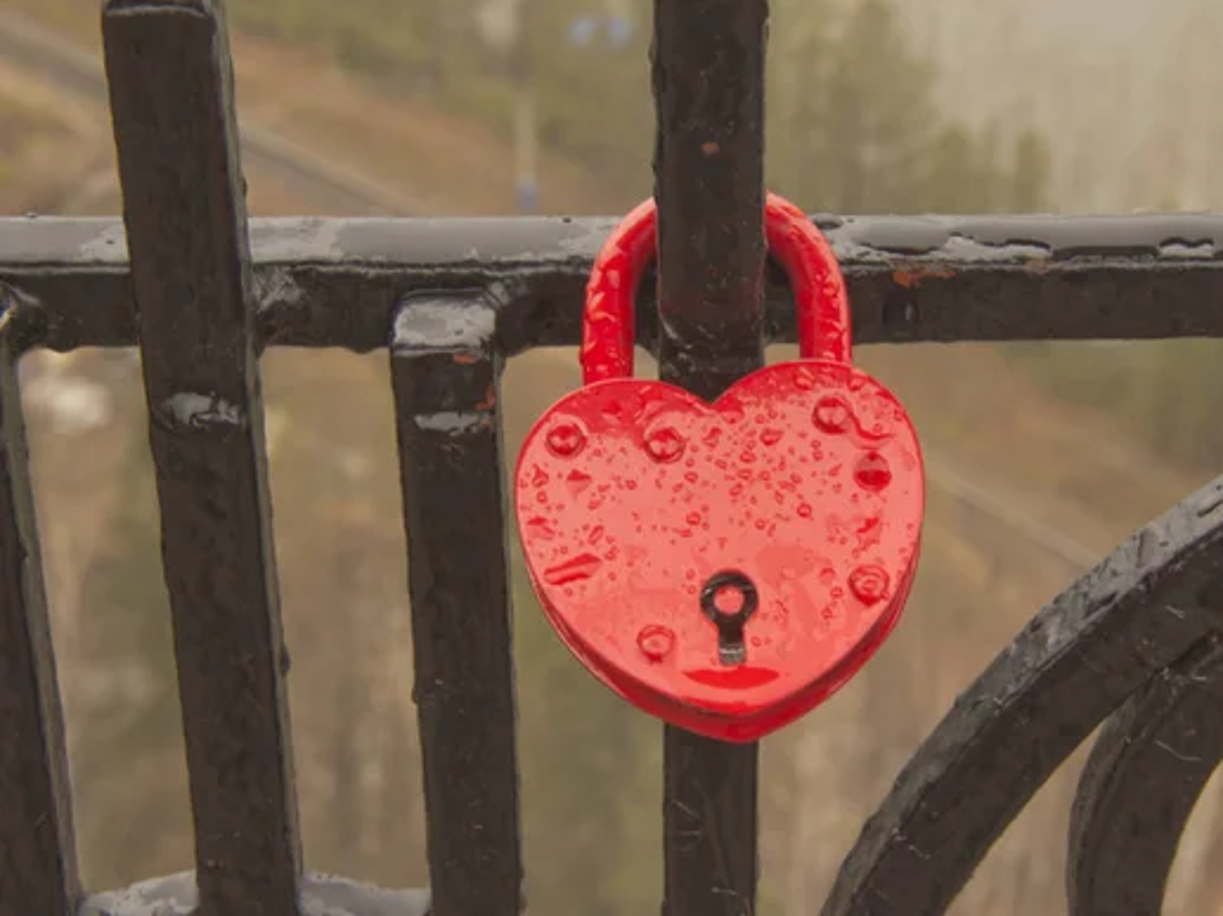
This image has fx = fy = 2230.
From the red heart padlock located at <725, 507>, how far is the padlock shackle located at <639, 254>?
44 millimeters
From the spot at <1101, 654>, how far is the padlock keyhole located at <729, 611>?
72 millimeters
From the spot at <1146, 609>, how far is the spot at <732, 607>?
76 millimeters
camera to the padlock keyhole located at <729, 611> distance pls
334 millimeters
